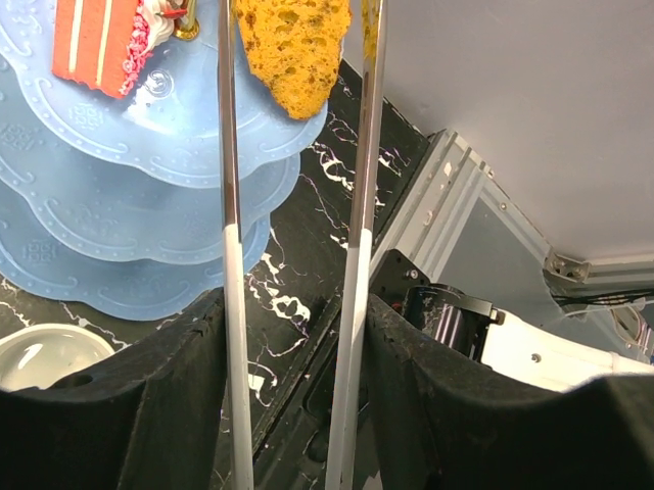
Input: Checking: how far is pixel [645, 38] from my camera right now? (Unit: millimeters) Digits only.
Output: 386
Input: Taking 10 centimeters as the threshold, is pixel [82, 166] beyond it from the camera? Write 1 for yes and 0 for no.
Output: 1
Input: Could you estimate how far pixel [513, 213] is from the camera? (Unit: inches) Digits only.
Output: 24.6
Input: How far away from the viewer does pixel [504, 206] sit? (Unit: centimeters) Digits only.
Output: 61.5
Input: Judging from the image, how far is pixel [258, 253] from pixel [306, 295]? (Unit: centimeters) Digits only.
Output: 7.3
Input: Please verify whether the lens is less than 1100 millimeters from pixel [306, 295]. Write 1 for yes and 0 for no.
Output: 1
